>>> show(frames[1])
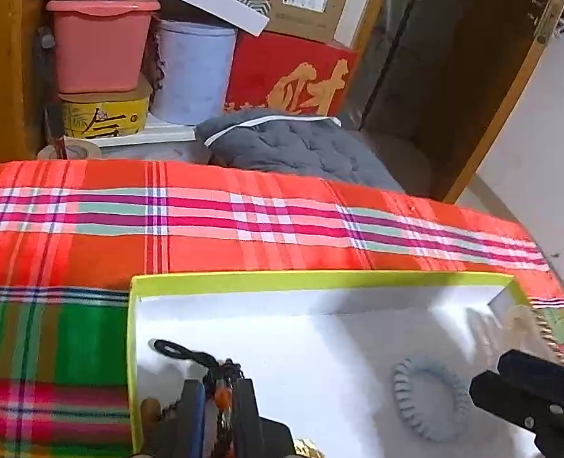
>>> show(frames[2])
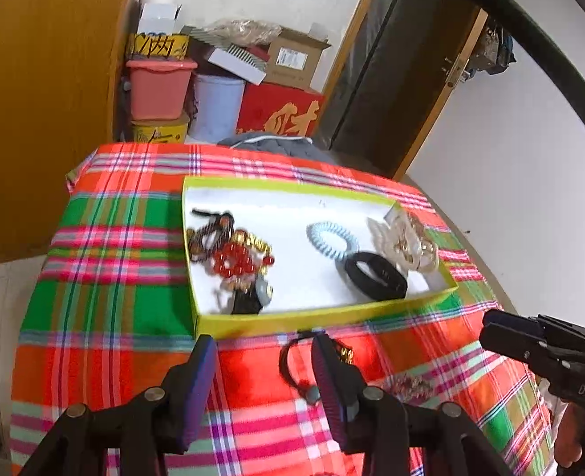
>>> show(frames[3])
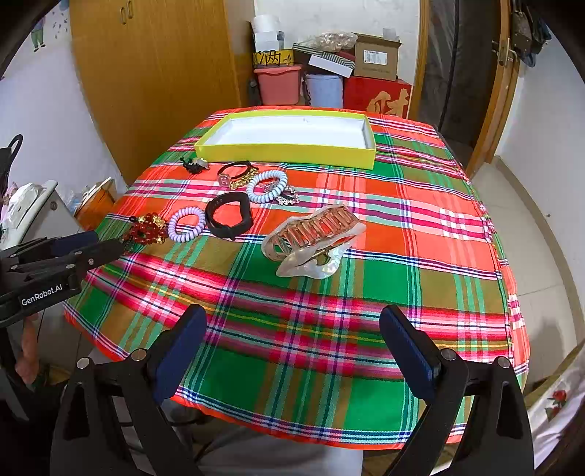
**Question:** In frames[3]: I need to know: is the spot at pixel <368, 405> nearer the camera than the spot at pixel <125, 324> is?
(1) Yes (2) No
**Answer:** 1

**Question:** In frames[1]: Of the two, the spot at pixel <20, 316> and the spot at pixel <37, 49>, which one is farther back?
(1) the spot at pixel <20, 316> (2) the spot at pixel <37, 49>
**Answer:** 2

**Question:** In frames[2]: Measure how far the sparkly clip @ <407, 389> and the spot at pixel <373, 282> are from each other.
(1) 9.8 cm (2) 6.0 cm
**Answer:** 1

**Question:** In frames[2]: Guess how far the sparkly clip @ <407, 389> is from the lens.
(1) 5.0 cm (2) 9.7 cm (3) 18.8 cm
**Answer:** 3

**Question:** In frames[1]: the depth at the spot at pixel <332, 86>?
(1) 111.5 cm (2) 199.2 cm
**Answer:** 1

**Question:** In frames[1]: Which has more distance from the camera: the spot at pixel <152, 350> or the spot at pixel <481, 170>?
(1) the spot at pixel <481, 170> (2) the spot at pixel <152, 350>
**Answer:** 1

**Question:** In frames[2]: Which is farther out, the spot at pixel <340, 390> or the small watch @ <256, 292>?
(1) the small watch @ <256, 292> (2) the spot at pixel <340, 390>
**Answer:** 1

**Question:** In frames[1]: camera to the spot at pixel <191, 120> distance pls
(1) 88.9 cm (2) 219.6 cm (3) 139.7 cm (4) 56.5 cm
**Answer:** 1

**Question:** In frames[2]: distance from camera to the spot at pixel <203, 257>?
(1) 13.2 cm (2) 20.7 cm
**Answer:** 2

